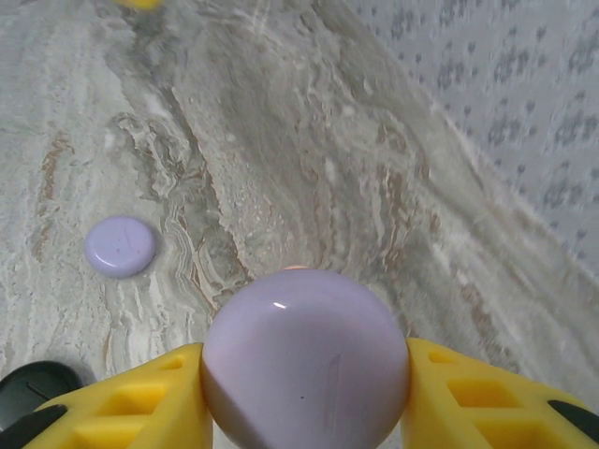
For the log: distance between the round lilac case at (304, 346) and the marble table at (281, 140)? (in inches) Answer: 14
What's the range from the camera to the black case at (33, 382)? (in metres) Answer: 0.22
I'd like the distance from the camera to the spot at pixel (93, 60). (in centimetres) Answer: 37
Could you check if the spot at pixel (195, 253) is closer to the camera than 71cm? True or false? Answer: true
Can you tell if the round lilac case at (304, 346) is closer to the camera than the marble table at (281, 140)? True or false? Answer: true
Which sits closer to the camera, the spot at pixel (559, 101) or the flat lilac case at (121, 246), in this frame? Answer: flat lilac case at (121, 246)
